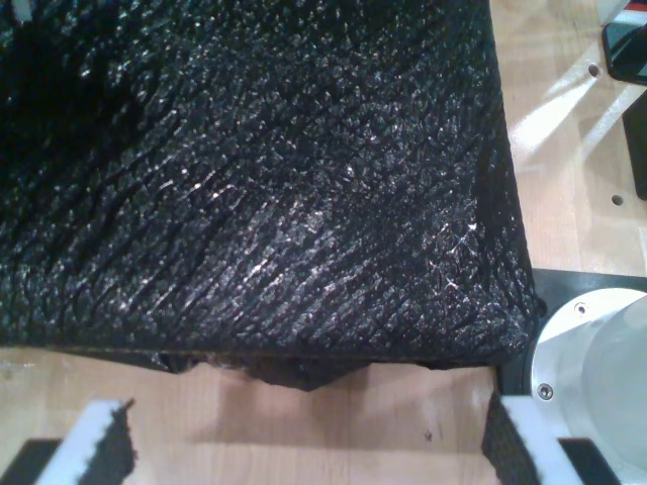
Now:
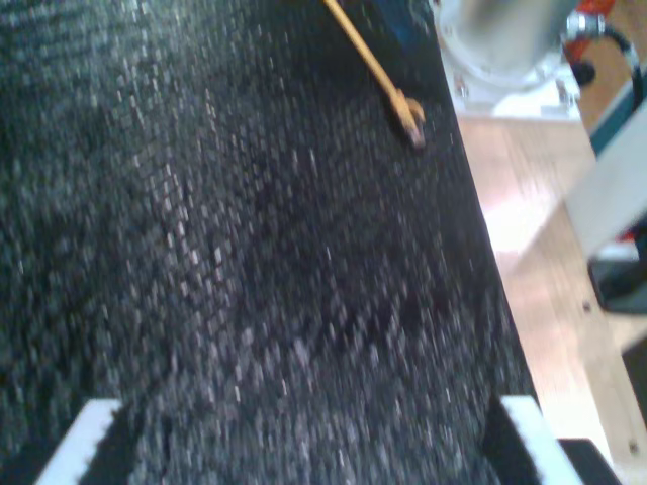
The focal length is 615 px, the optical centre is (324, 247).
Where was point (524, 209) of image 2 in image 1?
out of view
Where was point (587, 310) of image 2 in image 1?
[594, 74]
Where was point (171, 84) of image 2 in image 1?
out of view
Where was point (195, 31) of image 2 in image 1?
out of view
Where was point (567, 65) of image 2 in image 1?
out of view
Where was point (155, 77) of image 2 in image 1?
out of view
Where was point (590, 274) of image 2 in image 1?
[605, 38]
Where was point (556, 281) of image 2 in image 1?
[565, 42]
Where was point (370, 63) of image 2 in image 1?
out of view
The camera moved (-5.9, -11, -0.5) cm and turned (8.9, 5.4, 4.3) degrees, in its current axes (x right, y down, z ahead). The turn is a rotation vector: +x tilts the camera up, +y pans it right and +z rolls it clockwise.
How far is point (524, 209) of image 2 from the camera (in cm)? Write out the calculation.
Same point in image 1: out of view, so can't triangulate
Depth by eye ≈ 50.4 cm
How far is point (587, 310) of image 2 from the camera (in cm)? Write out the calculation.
Same point in image 1: (594, 74)
Lens distortion: small
With the camera's turn undone = (594, 74) rotated by (-8.9, -5.4, -4.3) degrees = (511, 161)
Shift in y = 161 - 310 = -149 px
Pixels from centre = 161 - 247 = -86 px
Depth = (focal length · move down - pixels from centre · move ahead) / shift = (615 · (-11) - (-86) · (-0.5)) / (-149) = (-6765 - 43) / (-149) = -6808 / (-149) = 45.7 cm
